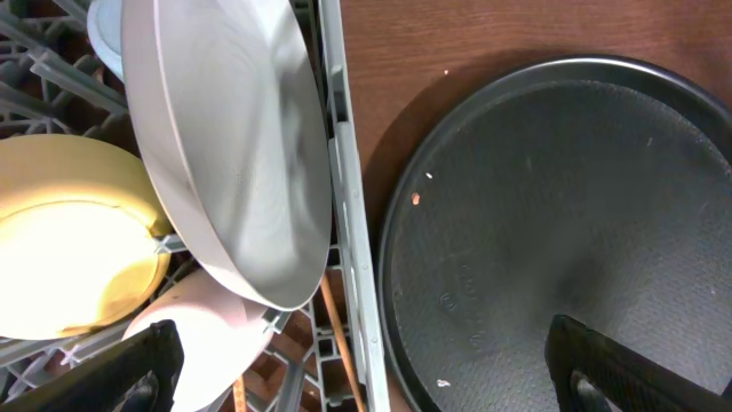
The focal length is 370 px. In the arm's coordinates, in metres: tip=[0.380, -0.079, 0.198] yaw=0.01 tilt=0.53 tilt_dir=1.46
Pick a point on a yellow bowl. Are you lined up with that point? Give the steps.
Yellow bowl: at (69, 252)
Where the gripper would land: (351, 283)
Offset right in the image ~ -0.148 m
Offset up in the image ~ 0.015 m
Image right, in the arm's axes = (cos(yaw), sin(yaw)) = (cos(0.01), sin(0.01)) = (1.000, 0.010)
Image up, in the arm's axes = (-sin(yaw), cos(yaw)) = (-0.010, 1.000)
Move = offset right * image right + offset up * image up = -0.148 * (1.000, 0.010) + 0.015 * (-0.010, 1.000) = (-0.148, 0.014) m
Goal = tip + move = (0.380, -0.079) + (-0.148, 0.014) = (0.232, -0.065) m
Length of the move = sqrt((-0.148)**2 + 0.014**2) = 0.149 m
Lined up (within 0.02 m)? 0.149 >= 0.02, so no
